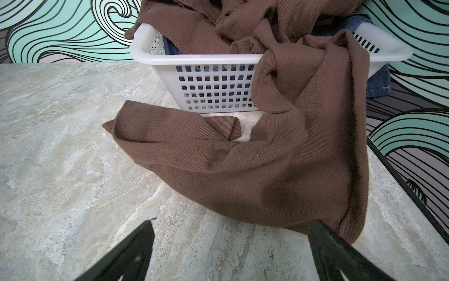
Hit the brown cloth seen at (303, 94) sideways toward the nearest side edge of the frame. Which way is that, right or left?
right

Ignoring the half of the frame that the part of the brown cloth seen at (303, 94) is missing from, which half remains to look at, right or left?
right

